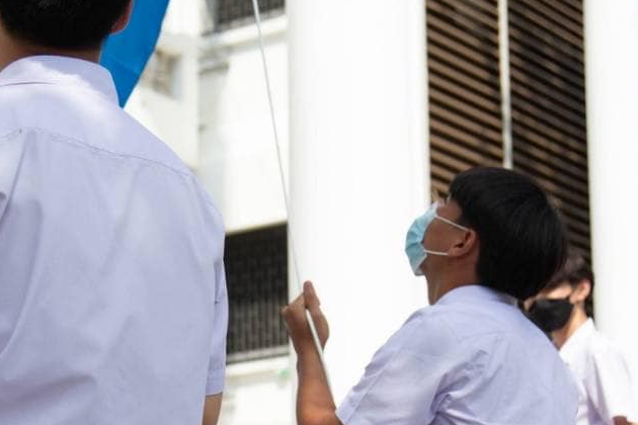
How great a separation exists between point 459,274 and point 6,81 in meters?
1.30

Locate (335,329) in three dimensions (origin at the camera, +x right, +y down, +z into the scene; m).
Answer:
(0.06, 0.39, 6.32)

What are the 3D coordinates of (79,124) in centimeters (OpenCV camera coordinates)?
(-29, -11, 233)

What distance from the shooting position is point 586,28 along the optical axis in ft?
30.2

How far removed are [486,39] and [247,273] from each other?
269 centimetres

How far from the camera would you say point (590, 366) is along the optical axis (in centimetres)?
520

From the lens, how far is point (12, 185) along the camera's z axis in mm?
2242

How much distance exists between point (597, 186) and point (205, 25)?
7.88m

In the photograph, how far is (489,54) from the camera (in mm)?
14650

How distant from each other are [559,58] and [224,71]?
9.07 ft

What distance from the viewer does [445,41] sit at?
46.1 ft

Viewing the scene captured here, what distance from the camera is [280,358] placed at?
1474cm

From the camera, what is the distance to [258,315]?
15.2 metres

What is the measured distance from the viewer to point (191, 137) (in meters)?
15.8

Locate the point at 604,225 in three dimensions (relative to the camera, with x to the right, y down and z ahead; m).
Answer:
(1.30, 0.06, 8.85)

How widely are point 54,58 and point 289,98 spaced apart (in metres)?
4.34

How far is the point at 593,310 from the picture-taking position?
10.2m
